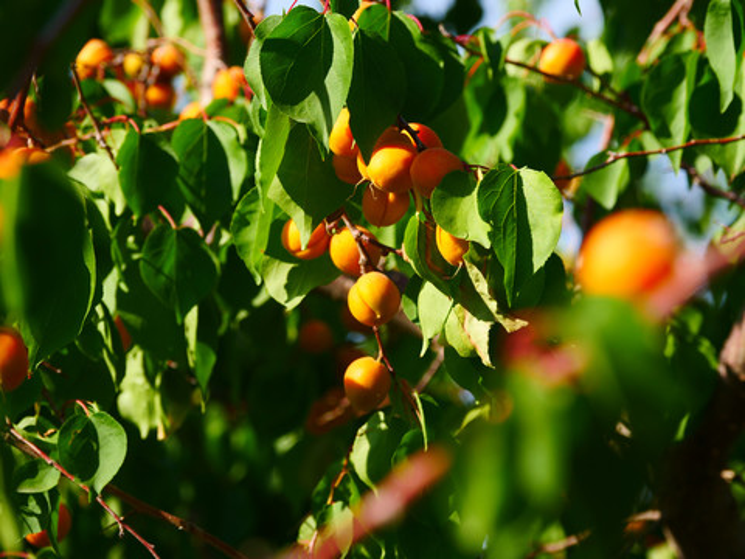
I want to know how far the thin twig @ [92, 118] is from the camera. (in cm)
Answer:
Approximately 87.8 cm.
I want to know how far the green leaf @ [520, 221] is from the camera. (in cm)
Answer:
Approximately 66.3 cm.
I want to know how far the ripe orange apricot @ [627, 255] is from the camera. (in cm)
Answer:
Approximately 45.2 cm.
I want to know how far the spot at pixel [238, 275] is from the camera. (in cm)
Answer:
Approximately 97.9 cm.
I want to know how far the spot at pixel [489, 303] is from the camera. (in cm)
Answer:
Approximately 68.3 cm.
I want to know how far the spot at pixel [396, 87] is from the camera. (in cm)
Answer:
Approximately 70.4 cm.
